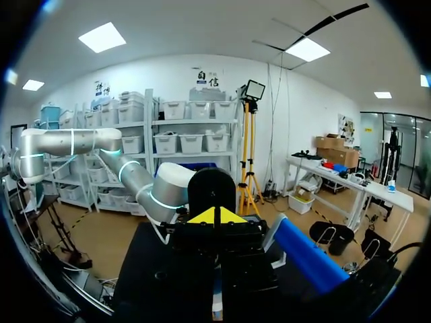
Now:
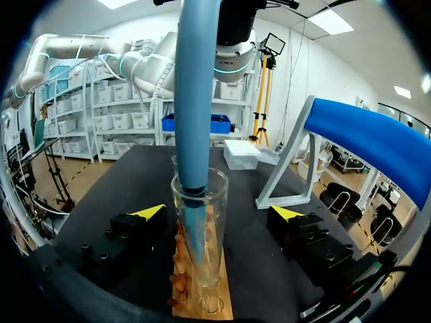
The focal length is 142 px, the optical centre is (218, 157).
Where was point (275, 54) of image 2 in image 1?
[256, 99]
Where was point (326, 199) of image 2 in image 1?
[315, 234]
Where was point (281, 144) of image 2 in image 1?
[270, 181]
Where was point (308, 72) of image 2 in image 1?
[289, 105]
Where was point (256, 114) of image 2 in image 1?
[243, 162]
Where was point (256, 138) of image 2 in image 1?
[245, 185]
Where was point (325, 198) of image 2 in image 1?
[314, 233]
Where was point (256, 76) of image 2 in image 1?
[240, 125]
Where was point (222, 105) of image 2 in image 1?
[210, 156]
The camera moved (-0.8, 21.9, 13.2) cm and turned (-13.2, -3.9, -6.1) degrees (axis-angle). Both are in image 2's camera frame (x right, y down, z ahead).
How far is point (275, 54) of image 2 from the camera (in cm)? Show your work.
Match in image 1: (256, 99)
Lens distortion: too large to triangulate
Depth ≈ 129.8 cm
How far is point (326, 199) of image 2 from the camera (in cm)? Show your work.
Match in image 1: (315, 234)
Lens distortion: too large to triangulate
Depth ≈ 86.3 cm
